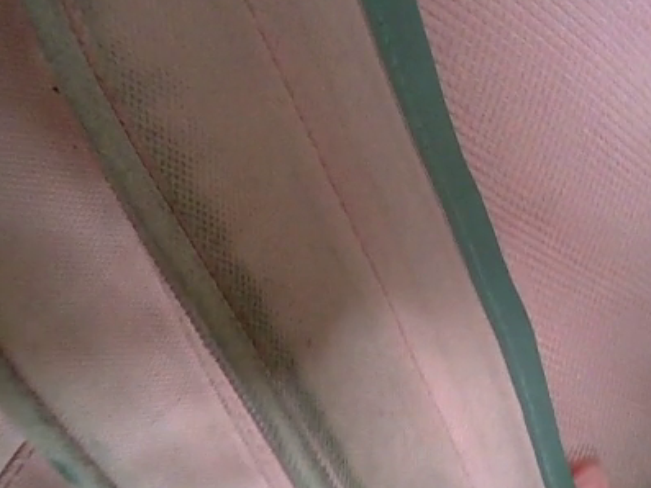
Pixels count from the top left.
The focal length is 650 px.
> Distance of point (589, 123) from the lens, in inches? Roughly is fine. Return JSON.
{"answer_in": 6}
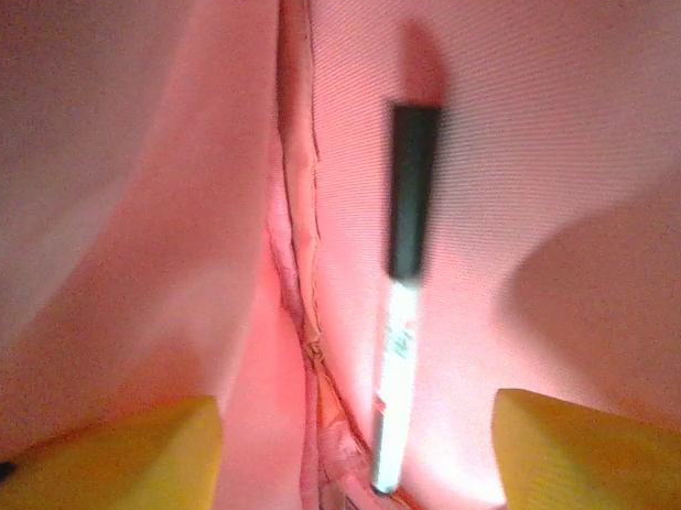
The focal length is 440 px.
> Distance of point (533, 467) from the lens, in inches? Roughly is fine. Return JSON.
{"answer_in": 3}
